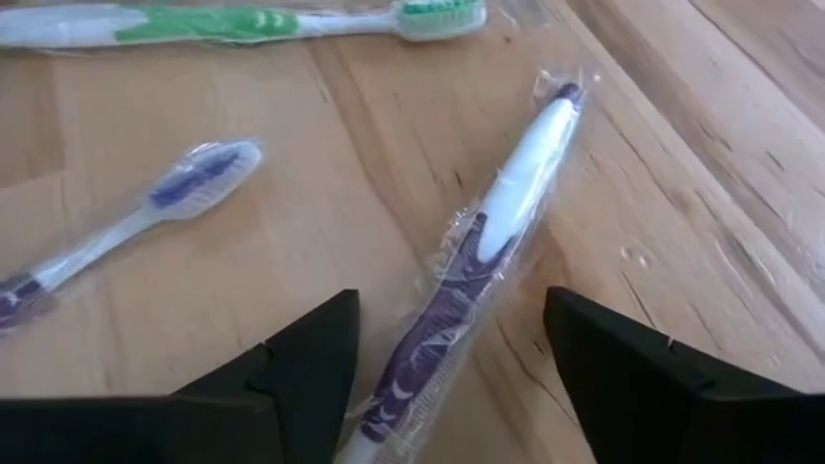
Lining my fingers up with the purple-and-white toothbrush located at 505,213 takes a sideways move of 1.0 centimetres right.
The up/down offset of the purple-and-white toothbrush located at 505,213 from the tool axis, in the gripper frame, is 2.5 centimetres up.
